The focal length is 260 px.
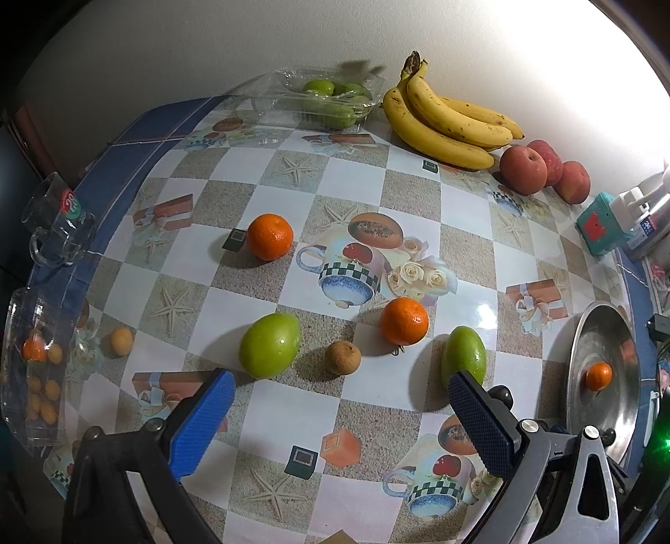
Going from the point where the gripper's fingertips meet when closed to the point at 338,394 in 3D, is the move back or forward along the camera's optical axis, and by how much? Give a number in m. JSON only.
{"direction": "forward", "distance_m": 0.051}

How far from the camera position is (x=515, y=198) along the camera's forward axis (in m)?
0.27

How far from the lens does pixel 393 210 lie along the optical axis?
9.69 inches

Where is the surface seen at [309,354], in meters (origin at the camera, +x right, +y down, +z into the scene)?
(-0.023, 0.046, 0.192)

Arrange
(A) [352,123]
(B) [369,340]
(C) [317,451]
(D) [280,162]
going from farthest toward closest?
(A) [352,123]
(D) [280,162]
(B) [369,340]
(C) [317,451]

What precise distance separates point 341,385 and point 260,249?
123 millimetres

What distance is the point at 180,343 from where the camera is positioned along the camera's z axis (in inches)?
7.36

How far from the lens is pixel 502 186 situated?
0.28 meters

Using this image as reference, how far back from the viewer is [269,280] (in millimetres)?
213

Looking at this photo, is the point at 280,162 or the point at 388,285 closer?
the point at 388,285

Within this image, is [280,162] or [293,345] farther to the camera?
[280,162]

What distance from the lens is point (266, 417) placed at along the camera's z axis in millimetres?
171

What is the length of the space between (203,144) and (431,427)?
0.42 meters

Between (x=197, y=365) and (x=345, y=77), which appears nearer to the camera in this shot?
(x=197, y=365)

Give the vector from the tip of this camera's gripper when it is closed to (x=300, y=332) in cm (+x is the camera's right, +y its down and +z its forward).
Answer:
(-2.8, -0.8, 5.3)

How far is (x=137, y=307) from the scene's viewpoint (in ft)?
0.64

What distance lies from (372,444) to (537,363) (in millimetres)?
180

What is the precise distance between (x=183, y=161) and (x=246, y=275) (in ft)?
0.69

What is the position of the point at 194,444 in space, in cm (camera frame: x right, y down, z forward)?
(-5.1, 5.3, 6.9)

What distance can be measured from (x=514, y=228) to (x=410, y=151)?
16.4 cm

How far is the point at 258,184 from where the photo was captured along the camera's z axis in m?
0.25

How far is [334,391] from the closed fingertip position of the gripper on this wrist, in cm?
6.4

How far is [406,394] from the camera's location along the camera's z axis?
0.602 ft

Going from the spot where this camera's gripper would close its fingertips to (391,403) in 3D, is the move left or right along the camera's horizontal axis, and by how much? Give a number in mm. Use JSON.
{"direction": "right", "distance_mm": 40}

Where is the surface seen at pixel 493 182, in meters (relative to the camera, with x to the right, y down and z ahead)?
(0.211, -0.154, 0.282)

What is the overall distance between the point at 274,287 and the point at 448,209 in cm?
19.7

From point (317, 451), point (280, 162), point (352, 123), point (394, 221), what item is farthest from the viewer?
point (352, 123)
